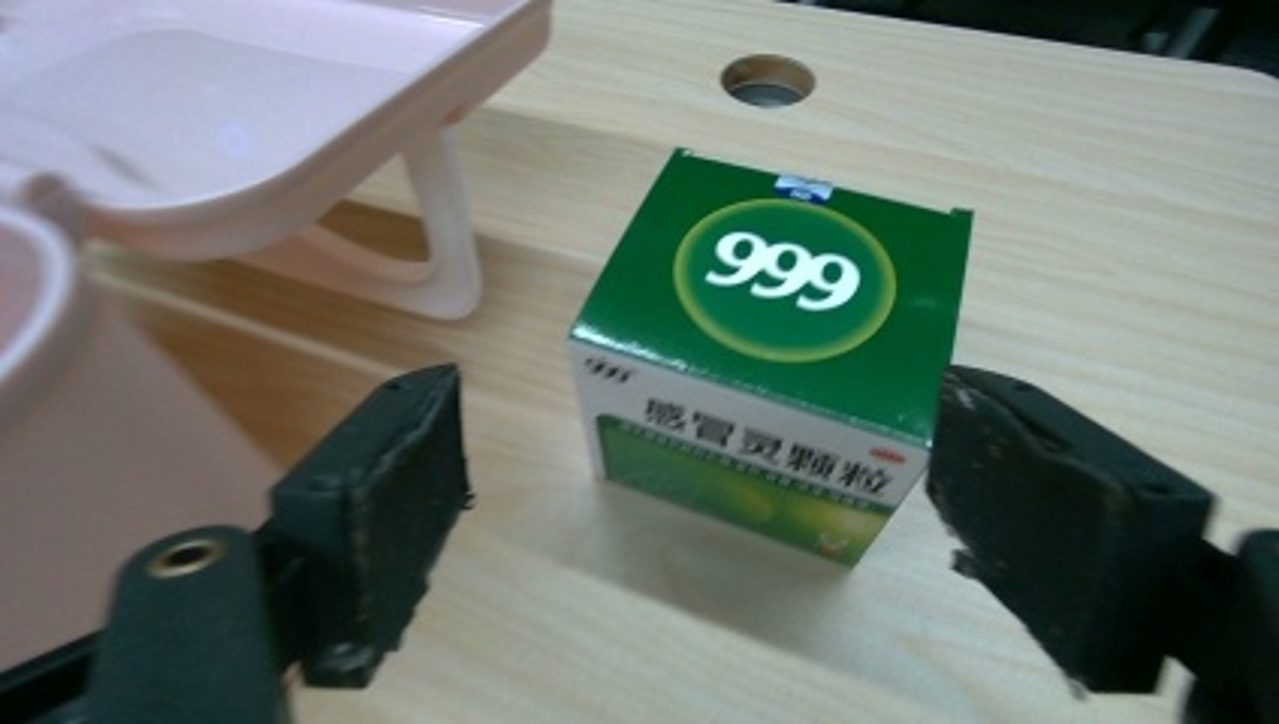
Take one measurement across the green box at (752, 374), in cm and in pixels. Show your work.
Physical span ≈ 10.2 cm
Edges: (720, 520), (797, 178)
Apparent span = √((797 − 720)² + (520 − 178)²) = 351 px
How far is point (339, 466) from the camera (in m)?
0.07
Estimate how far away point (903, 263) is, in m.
0.16
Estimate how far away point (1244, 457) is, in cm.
21.1
